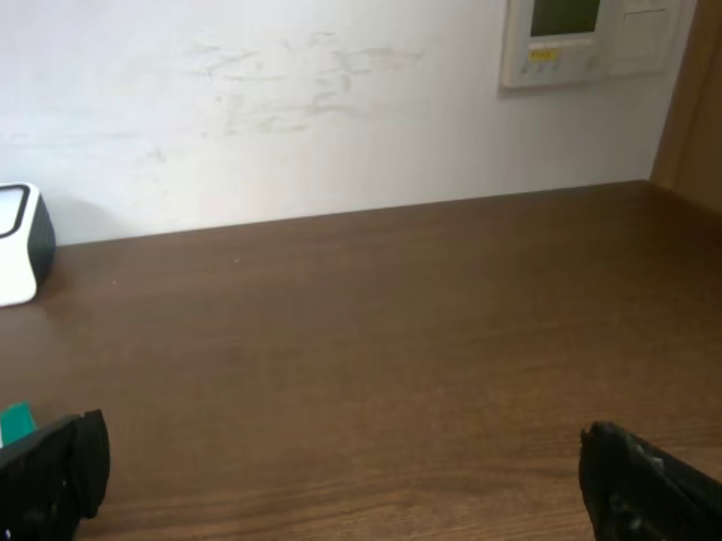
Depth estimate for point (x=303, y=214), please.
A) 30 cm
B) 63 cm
B
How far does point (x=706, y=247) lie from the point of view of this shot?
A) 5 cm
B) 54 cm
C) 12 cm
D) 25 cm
B
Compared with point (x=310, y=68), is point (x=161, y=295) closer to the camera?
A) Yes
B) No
A
